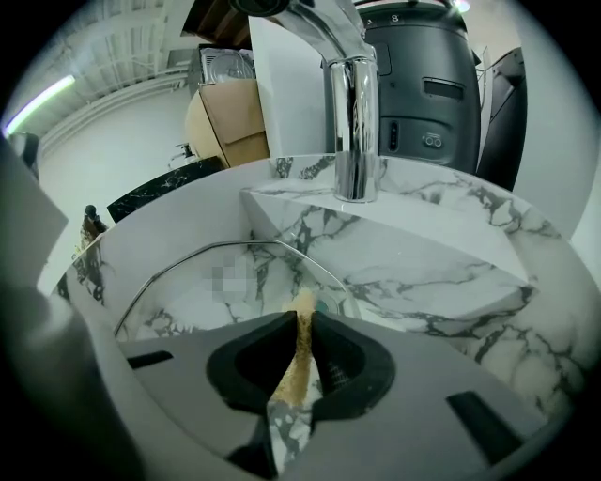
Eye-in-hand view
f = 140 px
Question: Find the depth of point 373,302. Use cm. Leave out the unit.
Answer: 15.5

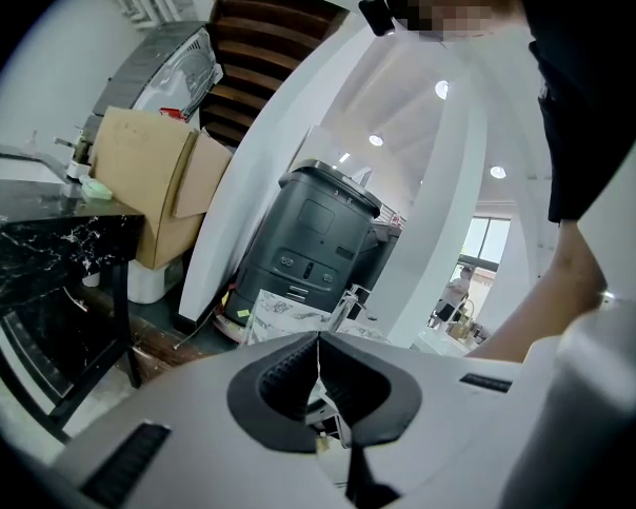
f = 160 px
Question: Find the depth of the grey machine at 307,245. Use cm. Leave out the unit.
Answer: 74.7

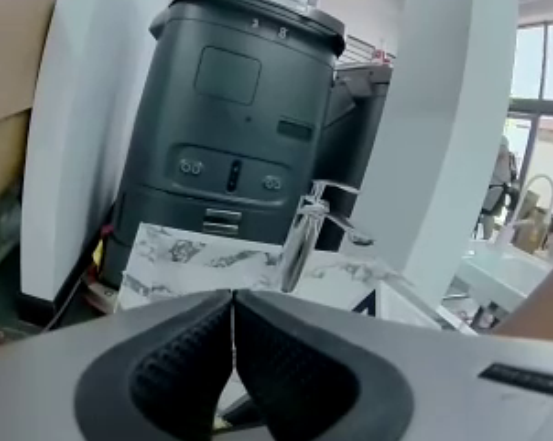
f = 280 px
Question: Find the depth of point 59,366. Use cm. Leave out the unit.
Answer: 5.5

